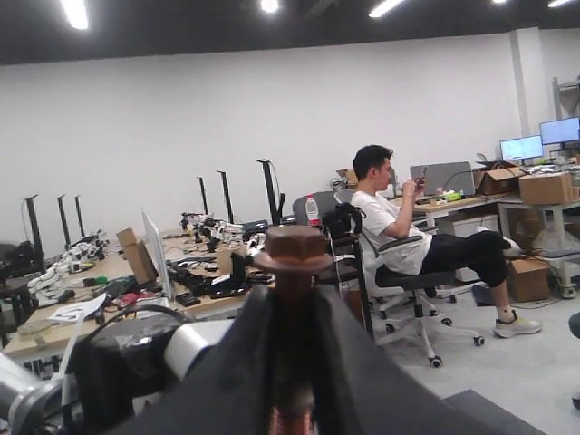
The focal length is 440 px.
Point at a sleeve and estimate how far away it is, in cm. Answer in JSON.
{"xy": [377, 219], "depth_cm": 247.1}
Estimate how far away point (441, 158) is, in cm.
527.5
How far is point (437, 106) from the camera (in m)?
5.27
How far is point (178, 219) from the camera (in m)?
4.46
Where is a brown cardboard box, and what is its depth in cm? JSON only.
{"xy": [528, 274], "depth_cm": 314.8}
